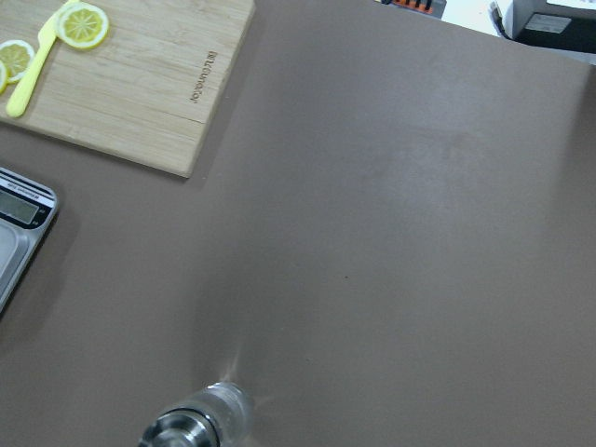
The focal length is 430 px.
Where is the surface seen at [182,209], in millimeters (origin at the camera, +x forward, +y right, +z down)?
(490, -132, -15)

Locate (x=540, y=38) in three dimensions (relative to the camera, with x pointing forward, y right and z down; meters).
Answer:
(0.613, 0.345, -0.262)

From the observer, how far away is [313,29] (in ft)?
1.765

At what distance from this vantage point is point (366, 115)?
0.509 metres

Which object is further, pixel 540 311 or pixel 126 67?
pixel 126 67

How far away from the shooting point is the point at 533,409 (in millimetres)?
429

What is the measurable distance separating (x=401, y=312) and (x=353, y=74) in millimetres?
286

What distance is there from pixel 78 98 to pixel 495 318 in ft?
1.741

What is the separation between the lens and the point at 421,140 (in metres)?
0.499

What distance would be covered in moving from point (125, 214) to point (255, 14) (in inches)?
11.71

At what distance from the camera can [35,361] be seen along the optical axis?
0.455 metres

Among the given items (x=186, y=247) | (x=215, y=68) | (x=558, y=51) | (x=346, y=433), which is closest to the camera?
(x=346, y=433)

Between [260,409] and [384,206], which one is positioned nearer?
[260,409]

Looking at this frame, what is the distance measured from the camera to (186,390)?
444 millimetres

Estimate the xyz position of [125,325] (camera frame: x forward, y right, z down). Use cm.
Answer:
(46.1, -18.6, 11.1)

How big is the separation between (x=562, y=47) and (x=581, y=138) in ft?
0.691

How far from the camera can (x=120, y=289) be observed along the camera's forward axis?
0.471 m

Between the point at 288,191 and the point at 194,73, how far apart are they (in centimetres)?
18.2

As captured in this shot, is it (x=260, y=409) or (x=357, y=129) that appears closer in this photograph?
(x=260, y=409)

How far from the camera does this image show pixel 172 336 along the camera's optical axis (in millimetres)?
457

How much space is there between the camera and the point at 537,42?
0.621 m

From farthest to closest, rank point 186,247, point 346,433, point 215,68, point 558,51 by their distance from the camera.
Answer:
point 558,51 > point 215,68 > point 186,247 > point 346,433

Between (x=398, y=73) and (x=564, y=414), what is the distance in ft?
1.346
